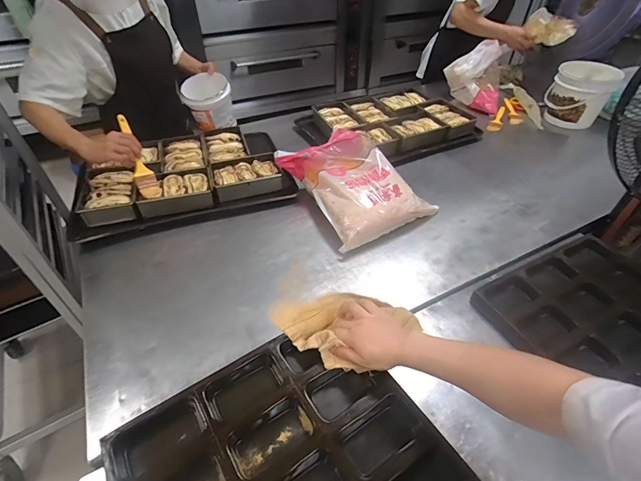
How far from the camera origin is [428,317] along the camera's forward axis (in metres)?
0.74

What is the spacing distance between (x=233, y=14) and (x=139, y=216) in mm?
1933

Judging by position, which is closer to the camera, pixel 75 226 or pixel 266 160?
pixel 75 226

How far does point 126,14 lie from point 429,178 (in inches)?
38.81

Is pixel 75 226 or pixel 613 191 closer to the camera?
pixel 75 226

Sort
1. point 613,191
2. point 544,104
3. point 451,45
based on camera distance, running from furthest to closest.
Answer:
point 451,45 → point 544,104 → point 613,191

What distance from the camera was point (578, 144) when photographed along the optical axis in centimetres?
142.8

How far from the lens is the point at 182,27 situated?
7.239 ft

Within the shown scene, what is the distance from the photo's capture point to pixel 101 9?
3.019ft

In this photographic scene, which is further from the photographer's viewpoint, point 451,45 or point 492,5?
point 451,45

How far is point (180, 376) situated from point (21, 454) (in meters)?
1.13

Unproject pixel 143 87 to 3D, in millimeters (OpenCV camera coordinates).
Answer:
(-608, -524, 1192)

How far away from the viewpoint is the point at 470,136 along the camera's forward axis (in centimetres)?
122.4

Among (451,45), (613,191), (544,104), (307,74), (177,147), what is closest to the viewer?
(177,147)

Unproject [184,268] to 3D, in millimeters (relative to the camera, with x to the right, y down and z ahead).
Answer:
(-311, 64, 795)

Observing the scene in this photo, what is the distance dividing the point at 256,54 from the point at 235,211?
6.357 ft

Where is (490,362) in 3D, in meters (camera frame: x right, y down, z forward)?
(0.206, 0.148, 0.422)

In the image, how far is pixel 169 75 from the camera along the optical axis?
3.902ft

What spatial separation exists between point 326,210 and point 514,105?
3.588 feet

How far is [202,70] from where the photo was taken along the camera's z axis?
47.51 inches

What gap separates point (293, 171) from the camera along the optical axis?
3.235 feet

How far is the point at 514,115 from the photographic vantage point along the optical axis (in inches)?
56.37

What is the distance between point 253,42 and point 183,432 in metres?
2.50
